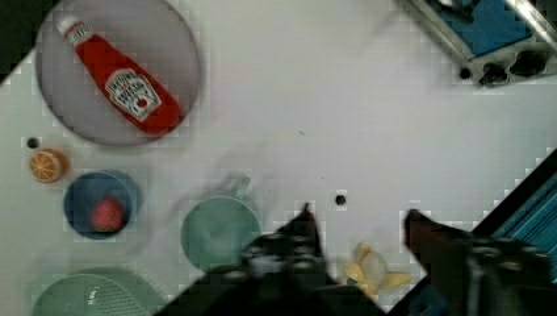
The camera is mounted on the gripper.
For the spot at pixel (x=347, y=279) and the spot at pixel (x=535, y=294), whose distance to the camera is larger?
(1) the spot at pixel (x=535, y=294) (2) the spot at pixel (x=347, y=279)
-> 2
Ranking the spot at pixel (x=451, y=290) and the spot at pixel (x=509, y=283) by distance from the camera, which comes out farther?
(1) the spot at pixel (x=509, y=283) (2) the spot at pixel (x=451, y=290)
-> 2
What depth would a depth sensor at the camera report for the spot at pixel (x=528, y=273)?
(1) 16.2 cm (2) 11.3 cm
-> 2
Tell me the distance between the camera and the spot at pixel (x=453, y=246).
(1) 24.7 cm (2) 45.9 cm (3) 13.3 cm
-> 3
